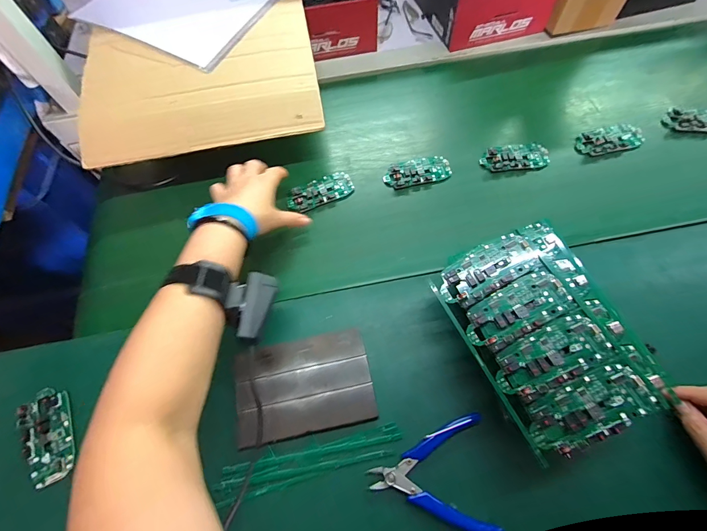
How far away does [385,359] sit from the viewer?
37.8 centimetres

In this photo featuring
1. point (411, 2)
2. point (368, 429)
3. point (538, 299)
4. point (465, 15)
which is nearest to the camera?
point (538, 299)

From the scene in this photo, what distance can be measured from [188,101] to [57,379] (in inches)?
15.39

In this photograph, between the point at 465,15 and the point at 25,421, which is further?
the point at 465,15

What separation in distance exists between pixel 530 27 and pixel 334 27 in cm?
35.8

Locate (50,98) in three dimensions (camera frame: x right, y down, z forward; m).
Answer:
(-0.517, -0.285, 0.576)

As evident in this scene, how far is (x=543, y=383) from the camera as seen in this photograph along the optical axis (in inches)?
11.65

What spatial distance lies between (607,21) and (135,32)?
803 mm

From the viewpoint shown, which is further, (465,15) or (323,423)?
(465,15)

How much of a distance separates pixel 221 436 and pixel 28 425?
21.3cm

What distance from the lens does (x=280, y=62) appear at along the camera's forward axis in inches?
19.68

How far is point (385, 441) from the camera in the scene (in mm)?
349

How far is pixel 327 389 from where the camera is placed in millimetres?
367

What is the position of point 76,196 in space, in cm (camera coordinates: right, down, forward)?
(-55.8, -13.9, 68.1)

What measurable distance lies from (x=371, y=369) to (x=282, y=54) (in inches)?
18.39

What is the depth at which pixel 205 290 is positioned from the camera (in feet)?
0.99

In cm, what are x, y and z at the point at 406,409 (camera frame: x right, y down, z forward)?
(5.6, 15.3, 35.8)

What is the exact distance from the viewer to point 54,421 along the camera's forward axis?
14.74 inches

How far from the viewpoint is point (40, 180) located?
1.985ft

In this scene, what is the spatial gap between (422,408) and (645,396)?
7.43 inches

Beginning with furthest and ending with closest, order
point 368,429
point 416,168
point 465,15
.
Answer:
1. point 465,15
2. point 416,168
3. point 368,429

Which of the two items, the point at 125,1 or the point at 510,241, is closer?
the point at 510,241

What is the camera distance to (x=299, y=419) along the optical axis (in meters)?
0.36
